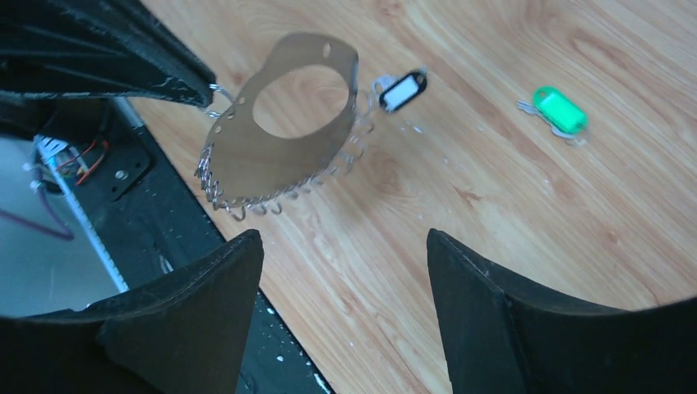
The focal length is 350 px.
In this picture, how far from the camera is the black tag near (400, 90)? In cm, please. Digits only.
33

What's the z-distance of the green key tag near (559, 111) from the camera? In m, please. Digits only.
0.29

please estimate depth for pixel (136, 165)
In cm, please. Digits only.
38

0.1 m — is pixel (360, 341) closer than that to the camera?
No.

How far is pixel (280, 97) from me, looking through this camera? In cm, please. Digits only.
36

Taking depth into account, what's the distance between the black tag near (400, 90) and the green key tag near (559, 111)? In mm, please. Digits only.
133

